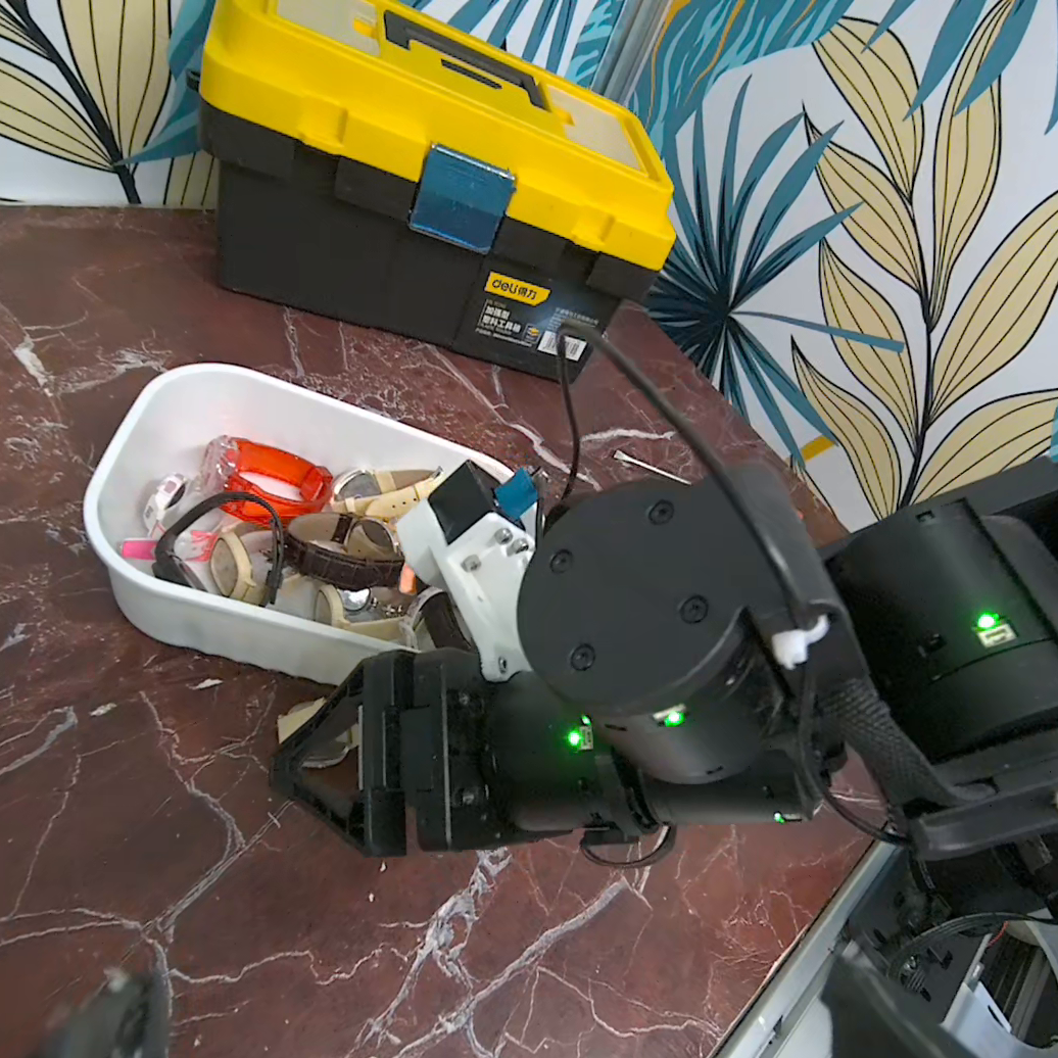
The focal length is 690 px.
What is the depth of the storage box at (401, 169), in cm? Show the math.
True size ≈ 34.7 cm
Opposite edges: (201, 113), (670, 245)
Apparent size = √((670 − 201)² + (245 − 113)²) = 487 px
Distance from the camera = focal length × true size ÷ apparent size = 690 × 34.7 ÷ 487 = 49.2 cm
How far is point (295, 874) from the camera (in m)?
0.335
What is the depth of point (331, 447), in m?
0.450
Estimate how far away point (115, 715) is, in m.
0.344
